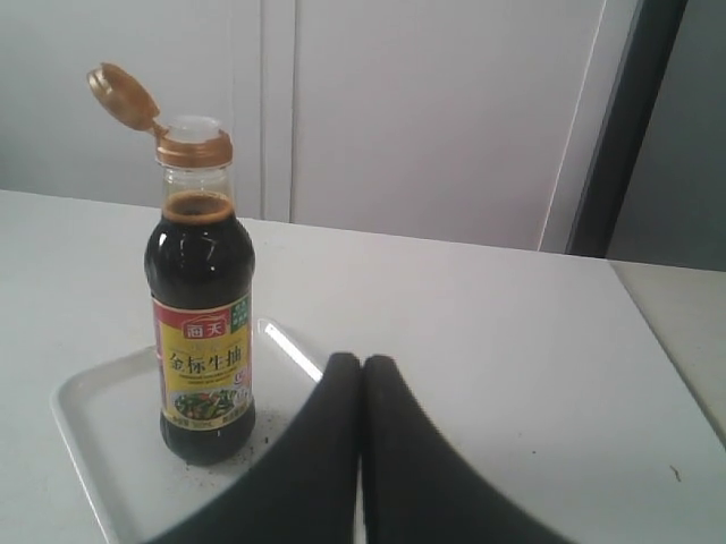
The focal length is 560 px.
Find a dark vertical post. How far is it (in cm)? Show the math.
Pixel: (625, 126)
Endpoints: (605, 120), (645, 132)
Size in the image = sqrt((645 - 605)^2 + (132 - 120)^2) = 42 px
Real size: about 6.8 cm
Distance from the camera = focal length * real size / size in the image = 560 * 6.8 / 42 = 90.7 cm
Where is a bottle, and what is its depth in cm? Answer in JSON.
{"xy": [202, 339], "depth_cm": 34.8}
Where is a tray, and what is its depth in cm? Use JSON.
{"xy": [102, 453], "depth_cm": 40.4}
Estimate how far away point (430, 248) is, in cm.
73.2
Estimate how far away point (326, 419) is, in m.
0.087
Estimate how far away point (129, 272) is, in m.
0.633
